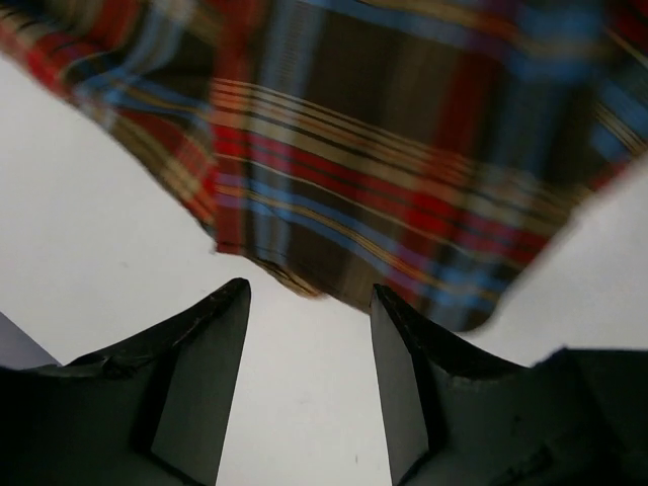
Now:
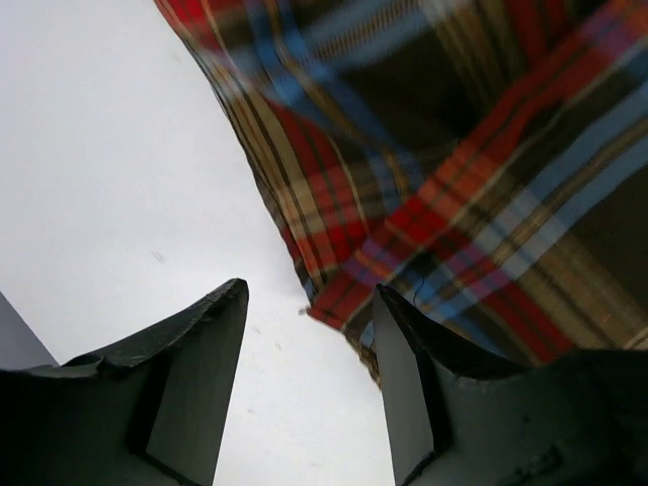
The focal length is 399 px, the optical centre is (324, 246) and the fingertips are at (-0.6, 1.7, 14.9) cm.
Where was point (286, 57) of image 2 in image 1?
[110, 80]
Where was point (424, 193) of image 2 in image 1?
[221, 120]
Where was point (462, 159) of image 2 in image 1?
[217, 87]
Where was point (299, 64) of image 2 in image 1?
[118, 80]
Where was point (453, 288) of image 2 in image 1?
[272, 175]
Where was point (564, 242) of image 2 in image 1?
[302, 106]
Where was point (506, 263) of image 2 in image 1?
[281, 137]
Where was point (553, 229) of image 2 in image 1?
[290, 101]
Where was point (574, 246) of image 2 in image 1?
[308, 105]
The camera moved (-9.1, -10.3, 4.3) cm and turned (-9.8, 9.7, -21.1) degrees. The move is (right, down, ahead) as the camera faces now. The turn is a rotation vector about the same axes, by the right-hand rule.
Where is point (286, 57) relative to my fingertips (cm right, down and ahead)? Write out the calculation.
Same point in image 1: (110, 80)
Lens distortion: small
Corrected for the turn = (110, 80) rotated by (9.8, -9.7, 21.1) degrees = (92, -129)
Parallax in x = 92 − 286 = -194 px
Pixels from centre = 92 − 324 = -232 px
Depth = (focal length × move right − pixels from centre × move ahead) ÷ parallax = (399 × (-9.1) − (-232) × 4.3) ÷ (-194) = (-3630.9 − (-997.6)) ÷ (-194) = -2633.3 ÷ (-194) = 13.6 cm
Right of the camera = (x − centre x) × depth ÷ focal length = (286 − 324) × 13.6 ÷ 399 = -1.3 cm
Down from the camera = (y − centre y) × depth ÷ focal length = (57 − 246) × 13.6 ÷ 399 = -6.4 cm
Offset = (right, down, depth) − fingertips = (-1.3, -6.4, 13.6) − (-0.6, 1.7, 14.9) = (-0.7, -8.1, -1.3) cm
Would the fingertips close on that exact spot? no
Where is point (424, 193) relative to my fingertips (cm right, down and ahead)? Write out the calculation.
Same point in image 1: (221, 120)
Lens distortion: small
Corrected for the turn = (221, 120) rotated by (9.8, -9.7, 21.1) degrees = (209, -15)
Parallax in x = 209 − 424 = -215 px
Pixels from centre = 209 − 324 = -115 px
Depth = (focal length × move right − pixels from centre × move ahead) ÷ parallax = (399 × (-9.1) − (-115) × 4.3) ÷ (-215) = (-3630.9 − (-494.5)) ÷ (-215) = -3136.4 ÷ (-215) = 14.6 cm
Right of the camera = (x − centre x) × depth ÷ focal length = (424 − 324) × 14.6 ÷ 399 = 3.7 cm
Down from the camera = (y − centre y) × depth ÷ focal length = (193 − 246) × 14.6 ÷ 399 = -1.9 cm
Offset = (right, down, depth) − fingertips = (3.7, -1.9, 14.6) − (-0.6, 1.7, 14.9) = (4.3, -3.6, -0.3) cm
Would the fingertips close on that exact spot? no
